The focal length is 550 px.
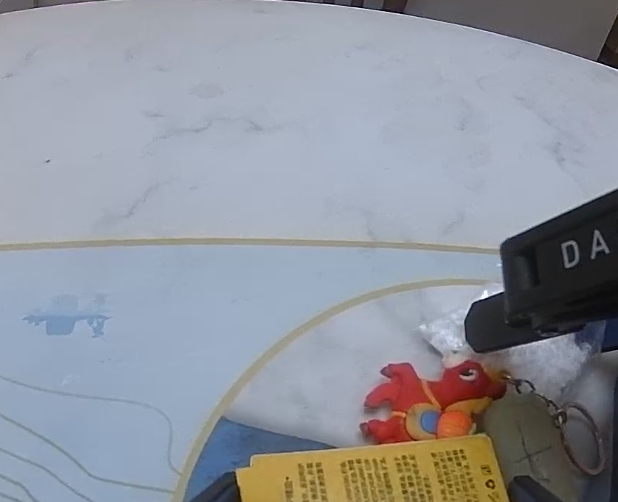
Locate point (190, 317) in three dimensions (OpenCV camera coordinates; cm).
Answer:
(-4.6, 2.4, 20.7)

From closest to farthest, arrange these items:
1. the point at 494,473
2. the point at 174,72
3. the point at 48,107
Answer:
the point at 494,473 < the point at 48,107 < the point at 174,72

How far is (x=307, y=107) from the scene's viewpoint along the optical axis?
32.4 centimetres

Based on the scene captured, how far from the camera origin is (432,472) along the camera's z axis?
138 millimetres

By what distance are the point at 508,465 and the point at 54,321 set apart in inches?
6.88

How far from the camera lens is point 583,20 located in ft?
3.650

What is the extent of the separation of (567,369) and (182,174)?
0.647 feet

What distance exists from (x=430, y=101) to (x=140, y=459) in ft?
0.921

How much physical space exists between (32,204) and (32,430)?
123 mm

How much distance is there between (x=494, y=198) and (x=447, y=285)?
0.077m

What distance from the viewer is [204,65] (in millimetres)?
353

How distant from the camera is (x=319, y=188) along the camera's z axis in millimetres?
269

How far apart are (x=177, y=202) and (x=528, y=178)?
0.194 m

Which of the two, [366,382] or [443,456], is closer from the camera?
[443,456]

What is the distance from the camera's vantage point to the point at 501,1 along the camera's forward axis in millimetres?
1090

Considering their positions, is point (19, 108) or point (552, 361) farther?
point (19, 108)

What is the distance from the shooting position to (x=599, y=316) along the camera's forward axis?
0.389ft

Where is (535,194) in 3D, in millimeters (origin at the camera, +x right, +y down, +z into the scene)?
(125, -35, 291)

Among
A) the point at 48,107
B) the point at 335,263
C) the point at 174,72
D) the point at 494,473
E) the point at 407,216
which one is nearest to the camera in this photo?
the point at 494,473

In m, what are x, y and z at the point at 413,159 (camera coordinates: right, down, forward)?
(0.056, -0.051, 0.298)

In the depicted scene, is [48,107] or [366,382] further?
[48,107]

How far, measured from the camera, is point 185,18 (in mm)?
411

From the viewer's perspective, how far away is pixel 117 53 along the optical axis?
0.362m
